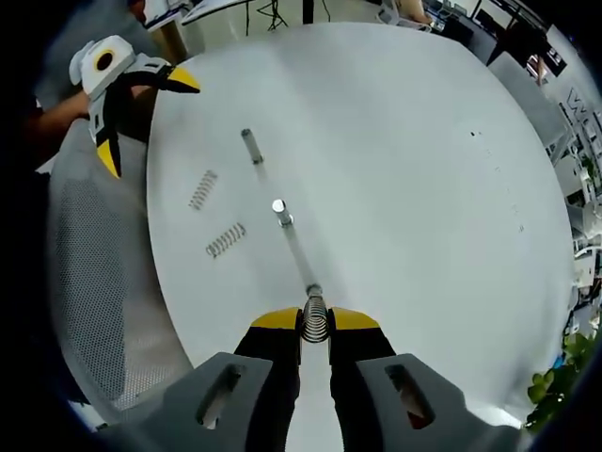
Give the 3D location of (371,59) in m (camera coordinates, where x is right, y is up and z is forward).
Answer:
(0.133, 0.349, 0.310)

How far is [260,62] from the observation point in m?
0.30

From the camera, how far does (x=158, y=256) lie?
20.9 centimetres

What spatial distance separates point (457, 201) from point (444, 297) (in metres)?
0.14

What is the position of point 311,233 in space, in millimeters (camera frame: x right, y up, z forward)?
(3, -13, 220)

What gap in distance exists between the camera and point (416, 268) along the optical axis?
21.0 centimetres

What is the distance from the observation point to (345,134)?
25.3cm

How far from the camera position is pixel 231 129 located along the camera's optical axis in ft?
0.84

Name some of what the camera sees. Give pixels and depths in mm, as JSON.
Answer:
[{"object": "held spring", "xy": [315, 323], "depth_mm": 105}]

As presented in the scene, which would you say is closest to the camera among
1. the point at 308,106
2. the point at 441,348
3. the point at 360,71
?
the point at 441,348

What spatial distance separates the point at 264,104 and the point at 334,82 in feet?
0.42

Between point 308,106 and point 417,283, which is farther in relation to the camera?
point 308,106

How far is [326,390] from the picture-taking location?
0.17 m

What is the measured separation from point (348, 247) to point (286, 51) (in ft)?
1.37

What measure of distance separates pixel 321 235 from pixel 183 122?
298 mm

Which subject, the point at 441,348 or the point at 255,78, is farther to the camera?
the point at 255,78

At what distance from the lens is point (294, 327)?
0.282 ft

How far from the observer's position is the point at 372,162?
24.3 cm
